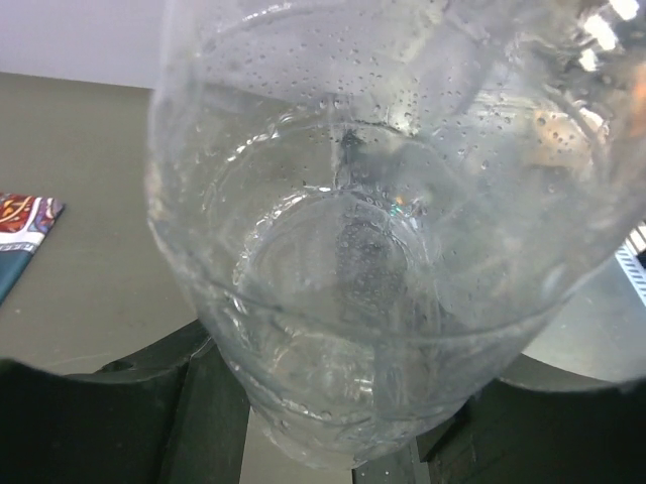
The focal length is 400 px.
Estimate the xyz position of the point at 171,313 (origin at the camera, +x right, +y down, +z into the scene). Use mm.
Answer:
(-188, 84, 471)

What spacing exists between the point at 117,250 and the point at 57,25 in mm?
466

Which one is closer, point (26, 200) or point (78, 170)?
point (26, 200)

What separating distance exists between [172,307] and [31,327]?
0.147 metres

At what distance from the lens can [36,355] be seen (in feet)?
1.364

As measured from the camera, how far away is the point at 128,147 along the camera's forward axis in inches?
24.97

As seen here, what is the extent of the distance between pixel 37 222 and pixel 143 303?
7.40 inches

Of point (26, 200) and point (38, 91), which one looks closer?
point (26, 200)

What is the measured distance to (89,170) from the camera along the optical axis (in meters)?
0.590

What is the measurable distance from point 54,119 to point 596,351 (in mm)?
898

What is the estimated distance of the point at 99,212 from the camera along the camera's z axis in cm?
54.5

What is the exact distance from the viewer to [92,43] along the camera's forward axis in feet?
2.302

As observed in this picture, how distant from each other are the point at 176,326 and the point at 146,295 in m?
0.057

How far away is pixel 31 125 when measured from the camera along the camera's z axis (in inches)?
24.86

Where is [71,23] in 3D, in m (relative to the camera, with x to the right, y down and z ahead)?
(-0.446, -0.380, 0.676)

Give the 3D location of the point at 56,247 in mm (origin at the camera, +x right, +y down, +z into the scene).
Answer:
(-348, 6, 499)

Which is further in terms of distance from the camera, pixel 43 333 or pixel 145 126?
pixel 145 126

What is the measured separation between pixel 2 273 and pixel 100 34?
469 mm

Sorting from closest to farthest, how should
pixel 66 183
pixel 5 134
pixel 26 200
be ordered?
1. pixel 26 200
2. pixel 66 183
3. pixel 5 134

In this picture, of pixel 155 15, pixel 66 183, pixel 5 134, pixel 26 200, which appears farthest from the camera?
pixel 155 15

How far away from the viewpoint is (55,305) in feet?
1.485

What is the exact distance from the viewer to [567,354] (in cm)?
51.5

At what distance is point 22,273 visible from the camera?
1.542 feet
